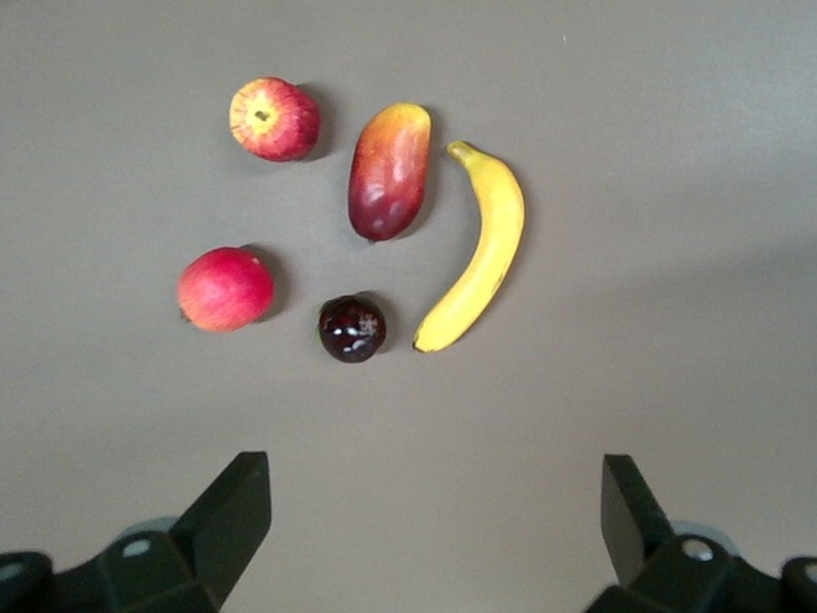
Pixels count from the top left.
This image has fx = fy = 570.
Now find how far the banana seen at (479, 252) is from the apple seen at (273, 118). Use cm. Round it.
Just about 21 centimeters.
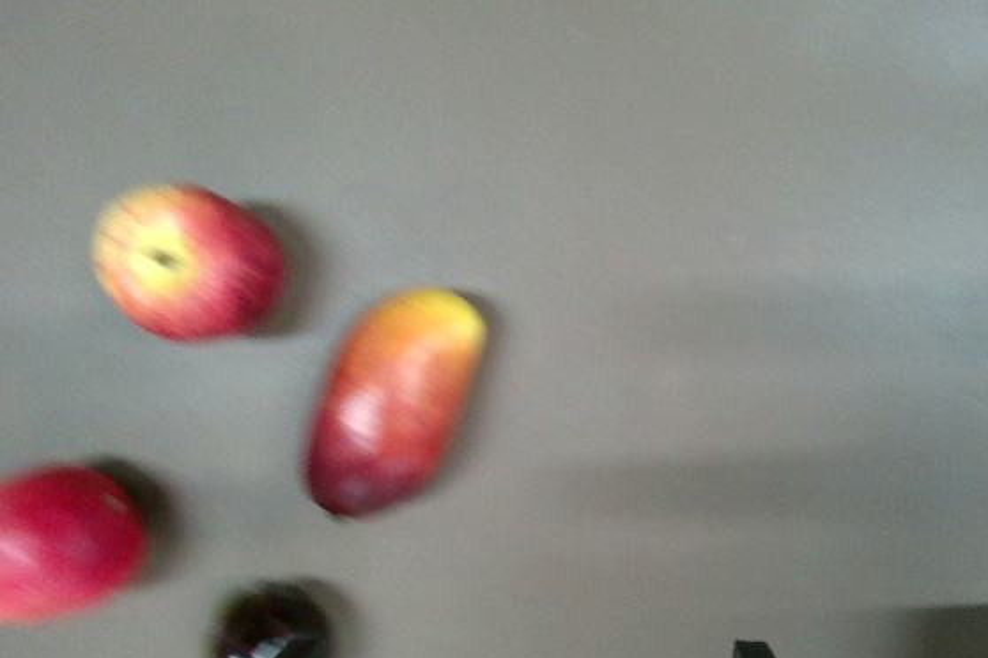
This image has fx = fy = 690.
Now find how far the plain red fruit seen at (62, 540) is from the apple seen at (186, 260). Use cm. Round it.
Just about 14 centimeters.
